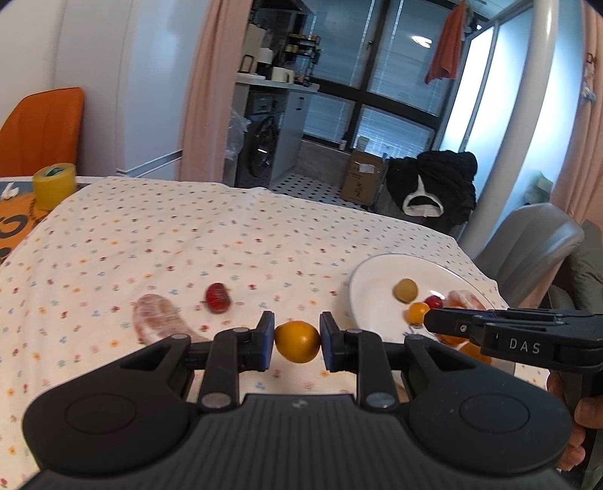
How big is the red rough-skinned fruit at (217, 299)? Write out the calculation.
Real size: about 2.7 cm
Endpoints: (210, 285), (224, 312)
Size in the image = sqrt((224 - 210)^2 + (312 - 285)^2) = 30 px
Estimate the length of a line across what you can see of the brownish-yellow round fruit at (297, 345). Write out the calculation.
Real size: about 2.1 cm
Endpoints: (297, 320), (297, 362)
Size in the image = 362 - 320 = 42 px
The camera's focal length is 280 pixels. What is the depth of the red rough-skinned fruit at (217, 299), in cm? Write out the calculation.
Distance from the camera = focal length * real size / size in the image = 280 * 2.7 / 30 = 25.2 cm
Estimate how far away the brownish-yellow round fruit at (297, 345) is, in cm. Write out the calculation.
Distance from the camera = focal length * real size / size in the image = 280 * 2.1 / 42 = 14.0 cm
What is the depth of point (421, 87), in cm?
215.3
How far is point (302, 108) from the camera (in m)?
2.301
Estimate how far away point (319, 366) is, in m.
0.222
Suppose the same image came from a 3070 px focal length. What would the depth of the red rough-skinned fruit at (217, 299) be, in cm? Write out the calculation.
Distance from the camera = focal length * real size / size in the image = 3070 * 2.7 / 30 = 276.3 cm
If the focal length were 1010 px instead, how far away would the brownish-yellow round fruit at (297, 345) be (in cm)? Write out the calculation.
Distance from the camera = focal length * real size / size in the image = 1010 * 2.1 / 42 = 50.5 cm
